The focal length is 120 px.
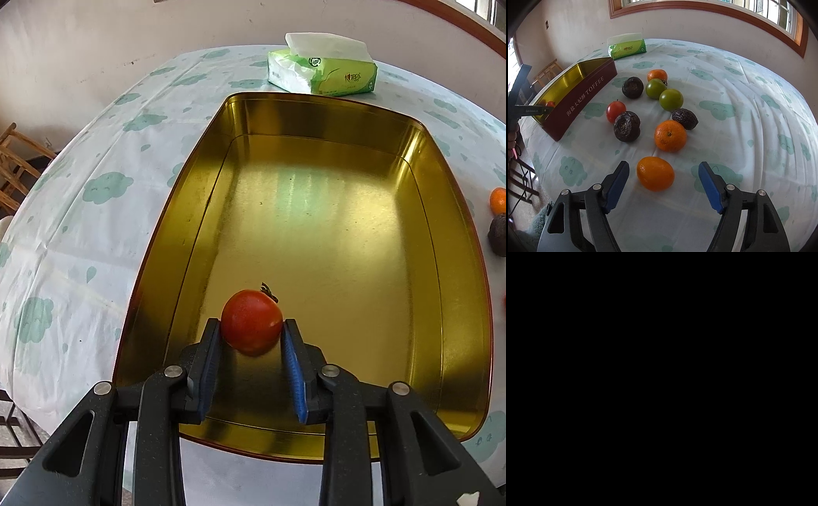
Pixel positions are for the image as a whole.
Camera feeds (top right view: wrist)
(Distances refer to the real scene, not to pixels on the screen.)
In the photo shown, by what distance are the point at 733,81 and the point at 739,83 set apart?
18 millimetres

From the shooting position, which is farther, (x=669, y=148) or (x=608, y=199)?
(x=669, y=148)

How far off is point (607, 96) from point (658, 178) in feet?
0.654

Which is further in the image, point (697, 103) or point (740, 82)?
point (740, 82)

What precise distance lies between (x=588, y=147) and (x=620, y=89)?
0.142m

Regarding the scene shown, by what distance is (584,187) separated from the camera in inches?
4.64

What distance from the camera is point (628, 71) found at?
0.282 m

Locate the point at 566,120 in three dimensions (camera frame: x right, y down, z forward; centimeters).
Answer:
(-18.4, -2.0, 17.1)

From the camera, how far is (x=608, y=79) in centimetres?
25.3

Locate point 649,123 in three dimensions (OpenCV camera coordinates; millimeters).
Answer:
(-20, -11, 175)

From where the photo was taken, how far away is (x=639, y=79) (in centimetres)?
20.0

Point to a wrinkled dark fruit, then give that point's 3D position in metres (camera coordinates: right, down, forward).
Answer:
(684, 121), at (0.026, -0.012, 0.145)

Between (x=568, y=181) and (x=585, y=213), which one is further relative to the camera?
(x=568, y=181)

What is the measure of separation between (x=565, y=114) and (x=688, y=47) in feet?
1.625

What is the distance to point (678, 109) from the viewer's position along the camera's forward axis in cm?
15.3

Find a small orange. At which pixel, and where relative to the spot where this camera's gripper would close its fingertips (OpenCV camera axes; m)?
(657, 75), offset (-0.013, -0.140, 0.076)

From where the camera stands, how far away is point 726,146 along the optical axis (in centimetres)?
14.8

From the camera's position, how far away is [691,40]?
2.040 feet

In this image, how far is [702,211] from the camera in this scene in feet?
0.342
